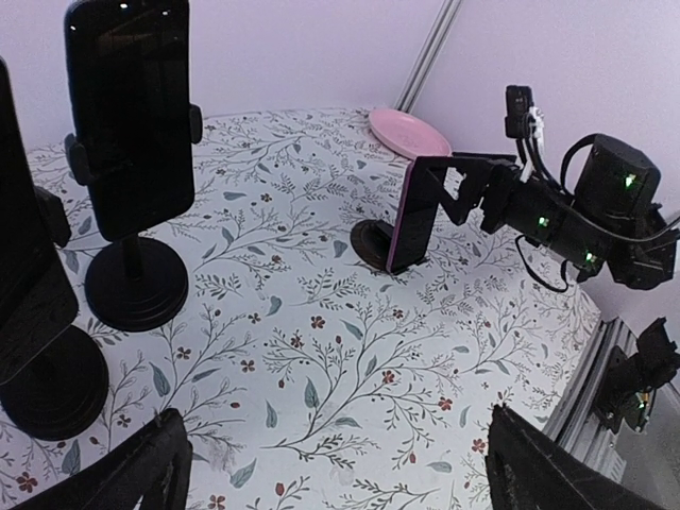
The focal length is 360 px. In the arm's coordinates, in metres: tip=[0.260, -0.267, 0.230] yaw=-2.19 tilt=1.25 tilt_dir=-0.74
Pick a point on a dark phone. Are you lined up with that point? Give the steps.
Dark phone: pixel (38, 303)
Going straight down, the gripper lands at: (245, 496)
Gap right in the image ~ -0.135 m
Gap up in the image ~ 0.048 m
Image right, in the arm's axes = (cos(yaw), sin(yaw)) = (cos(-2.19), sin(-2.19)) = (-0.580, -0.814)
Image up, in the arm's axes = (-sin(yaw), cos(yaw)) = (0.814, -0.580)
Move = gap right * image right + gap up * image up = -0.135 * (-0.580, -0.814) + 0.048 * (0.814, -0.580) = (0.117, 0.082) m
Target = tip + move = (0.260, -0.267) + (0.117, 0.082) = (0.377, -0.185) m
Distance to move = sqrt(0.117**2 + 0.082**2) = 0.143 m
Lined up (within 0.02 m)? 0.143 >= 0.02, so no
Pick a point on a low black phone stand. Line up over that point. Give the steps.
Low black phone stand: pixel (53, 398)
Going straight down, the gripper lands at: (245, 496)
Gap right in the image ~ -0.175 m
Gap up in the image ~ 0.039 m
Image right, in the arm's axes = (cos(yaw), sin(yaw)) = (cos(-2.19), sin(-2.19)) = (-0.580, -0.814)
Image up, in the arm's axes = (-sin(yaw), cos(yaw)) = (0.814, -0.580)
Move = gap right * image right + gap up * image up = -0.175 * (-0.580, -0.814) + 0.039 * (0.814, -0.580) = (0.133, 0.120) m
Target = tip + move = (0.260, -0.267) + (0.133, 0.120) = (0.393, -0.147) m
Distance to move = sqrt(0.133**2 + 0.120**2) = 0.179 m
Lined up already (within 0.02 m)? 0.179 >= 0.02, so no
